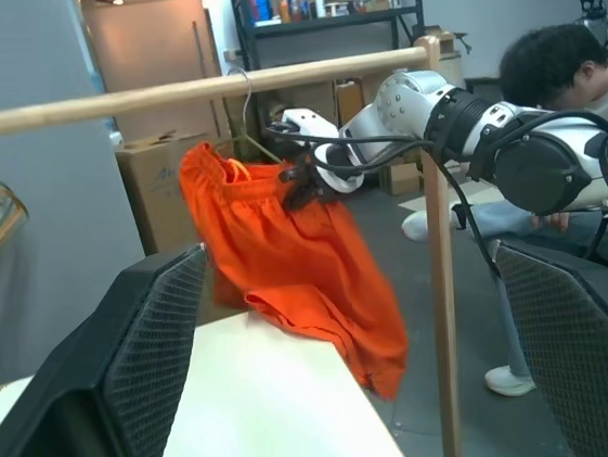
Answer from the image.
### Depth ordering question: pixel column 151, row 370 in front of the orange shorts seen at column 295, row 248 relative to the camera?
Yes.

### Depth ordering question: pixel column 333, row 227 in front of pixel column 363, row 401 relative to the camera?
No.

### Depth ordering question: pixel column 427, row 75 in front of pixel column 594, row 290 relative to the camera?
No.

